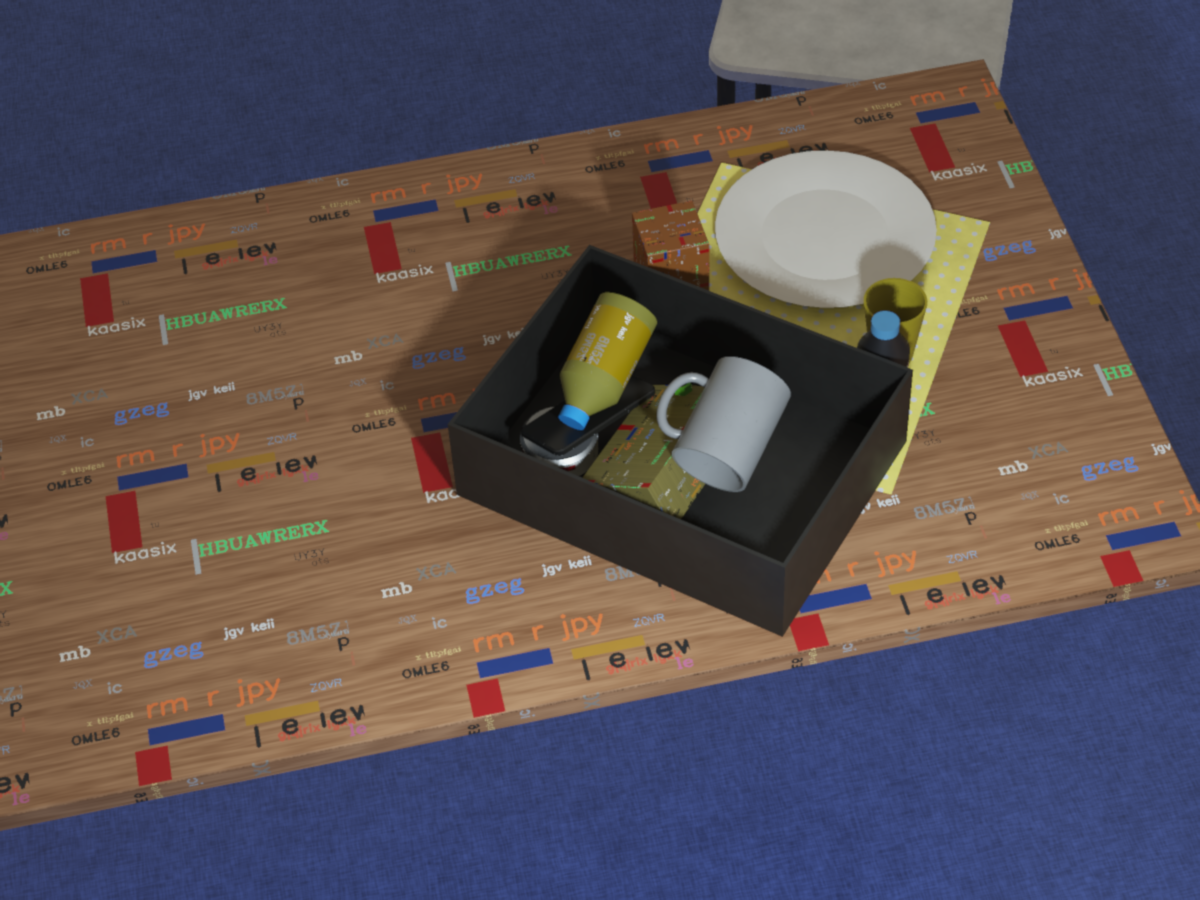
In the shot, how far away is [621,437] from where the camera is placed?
2.640 metres

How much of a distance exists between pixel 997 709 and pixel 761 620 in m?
1.035

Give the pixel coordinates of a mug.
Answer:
(726, 422)

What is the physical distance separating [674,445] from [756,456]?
9.4cm

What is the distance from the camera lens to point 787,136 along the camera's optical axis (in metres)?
3.027

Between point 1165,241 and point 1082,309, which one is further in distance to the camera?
point 1165,241

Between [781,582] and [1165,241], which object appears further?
[1165,241]

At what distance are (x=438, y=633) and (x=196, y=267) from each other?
24.65 inches

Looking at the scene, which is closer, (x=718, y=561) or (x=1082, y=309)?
(x=718, y=561)

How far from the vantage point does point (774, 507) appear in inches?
104.28

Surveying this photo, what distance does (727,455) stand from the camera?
251.5 centimetres

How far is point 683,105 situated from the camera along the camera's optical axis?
14.129 feet

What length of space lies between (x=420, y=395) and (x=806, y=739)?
96.3 cm

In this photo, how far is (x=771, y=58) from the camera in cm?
369.0

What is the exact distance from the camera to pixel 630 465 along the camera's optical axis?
2.591 m

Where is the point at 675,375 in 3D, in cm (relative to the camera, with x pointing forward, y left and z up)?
(277.5, -8.6, 8.4)

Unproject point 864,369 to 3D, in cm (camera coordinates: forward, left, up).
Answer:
(264.7, -28.6, 8.7)

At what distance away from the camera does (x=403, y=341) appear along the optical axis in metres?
2.832
